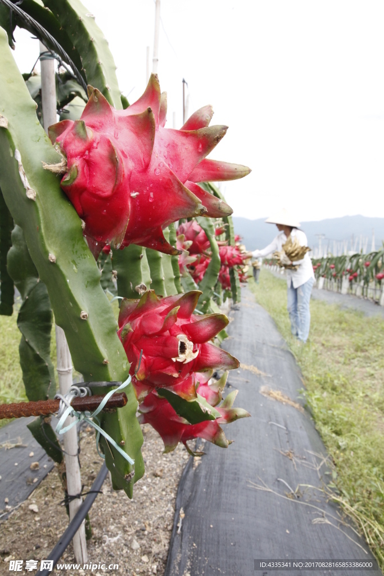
Of the pair the green cactus stem at (33, 338) and the blue plastic ribbon tie at (93, 424), the one farther out is the green cactus stem.
A grasp on the green cactus stem at (33, 338) requires a jaw opening of about 1.6 inches.
